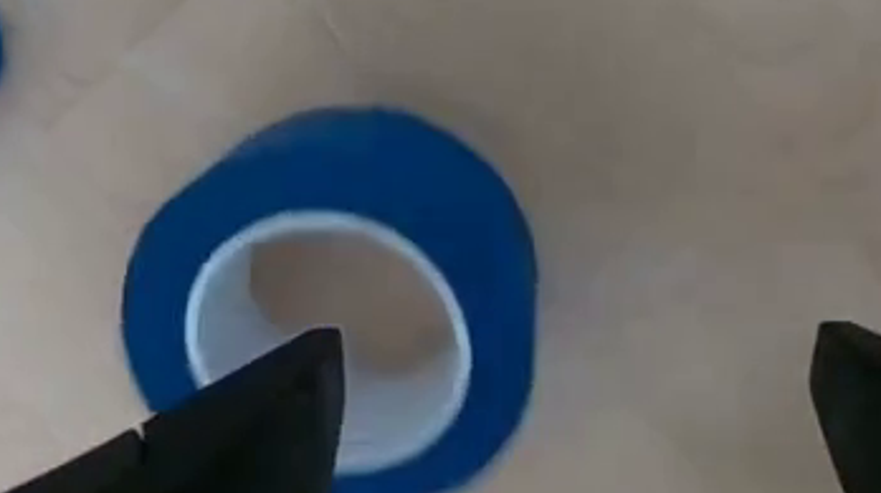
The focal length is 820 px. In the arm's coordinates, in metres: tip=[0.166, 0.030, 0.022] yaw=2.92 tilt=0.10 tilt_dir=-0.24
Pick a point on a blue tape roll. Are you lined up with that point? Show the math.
Blue tape roll: at (492, 284)
Where the gripper would land: (576, 260)
Offset right in the picture: about -0.012 m
Offset up in the picture: about 0.004 m
Picture right, in the arm's axes = (cos(yaw), sin(yaw)) = (cos(2.92), sin(2.92)) = (-0.976, 0.220)
Picture up, in the arm's axes = (-sin(yaw), cos(yaw)) = (-0.220, -0.976)
Move = offset right * picture right + offset up * picture up = -0.012 * (-0.976, 0.220) + 0.004 * (-0.220, -0.976) = (0.011, -0.007) m
Goal = tip + move = (0.166, 0.030) + (0.011, -0.007) = (0.177, 0.023) m
Distance to move = sqrt(0.011^2 + (-0.007)^2) = 0.013 m
Lined up (within 0.02 m)? 0.013 < 0.02, so yes
